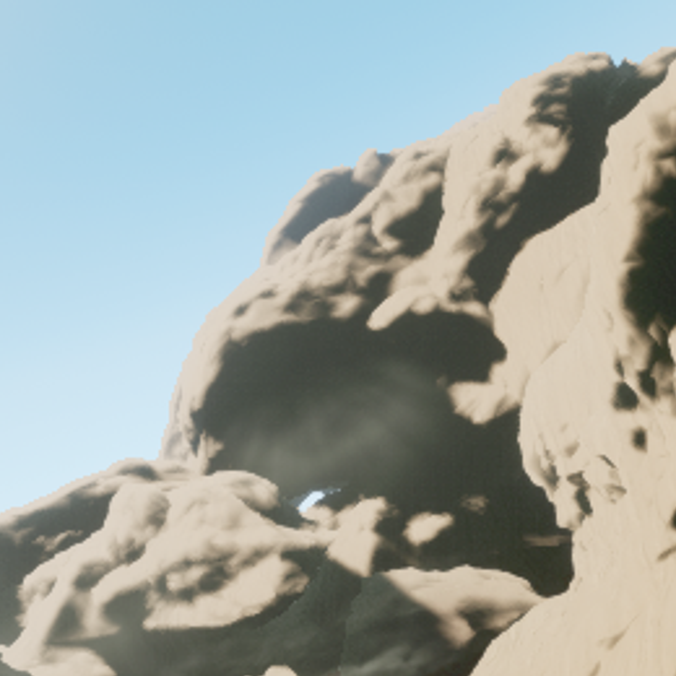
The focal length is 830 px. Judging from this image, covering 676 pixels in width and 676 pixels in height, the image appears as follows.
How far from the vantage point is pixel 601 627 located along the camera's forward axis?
4479cm

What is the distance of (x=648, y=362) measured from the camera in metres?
45.6

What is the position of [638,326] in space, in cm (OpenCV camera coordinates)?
(1493, -79, 4460)

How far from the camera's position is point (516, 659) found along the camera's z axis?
64628 millimetres

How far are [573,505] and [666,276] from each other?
29.2 meters

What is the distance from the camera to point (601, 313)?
153ft

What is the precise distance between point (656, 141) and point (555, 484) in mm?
35925

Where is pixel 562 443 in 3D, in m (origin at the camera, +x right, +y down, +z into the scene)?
(15.86, 7.42, 63.73)

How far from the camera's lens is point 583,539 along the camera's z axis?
68426 mm

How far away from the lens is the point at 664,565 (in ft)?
146

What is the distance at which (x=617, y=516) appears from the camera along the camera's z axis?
55.5 m

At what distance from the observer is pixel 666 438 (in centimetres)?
4719

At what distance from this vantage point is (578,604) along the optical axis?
56314 millimetres

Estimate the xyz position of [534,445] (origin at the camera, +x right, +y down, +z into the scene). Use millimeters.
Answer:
(15188, 8392, 69960)
